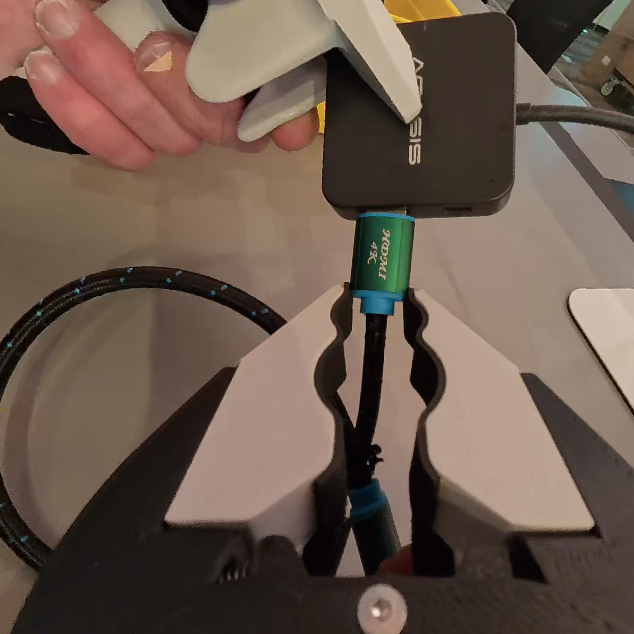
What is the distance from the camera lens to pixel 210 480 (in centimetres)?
7.2

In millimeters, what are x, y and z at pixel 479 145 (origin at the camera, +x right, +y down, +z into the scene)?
(48, -51, 116)

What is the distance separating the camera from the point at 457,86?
0.120 meters

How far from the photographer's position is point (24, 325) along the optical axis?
143mm

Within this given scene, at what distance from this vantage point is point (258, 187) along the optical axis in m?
0.303

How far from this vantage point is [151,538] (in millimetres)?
64

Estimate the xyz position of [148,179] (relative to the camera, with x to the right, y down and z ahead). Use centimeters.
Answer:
(-10.2, -8.6, 28.1)

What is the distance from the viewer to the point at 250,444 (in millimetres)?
78

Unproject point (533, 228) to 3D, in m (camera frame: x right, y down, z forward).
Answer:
(0.210, -0.086, 0.370)

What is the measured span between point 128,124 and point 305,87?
68 millimetres

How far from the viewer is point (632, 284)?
35.7 cm

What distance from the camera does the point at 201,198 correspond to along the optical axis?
0.925 ft

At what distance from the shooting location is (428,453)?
72 mm

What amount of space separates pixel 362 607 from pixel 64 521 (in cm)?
15.3

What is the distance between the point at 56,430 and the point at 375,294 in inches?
5.57

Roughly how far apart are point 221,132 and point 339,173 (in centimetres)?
6.5

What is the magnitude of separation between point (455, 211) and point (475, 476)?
0.084 m
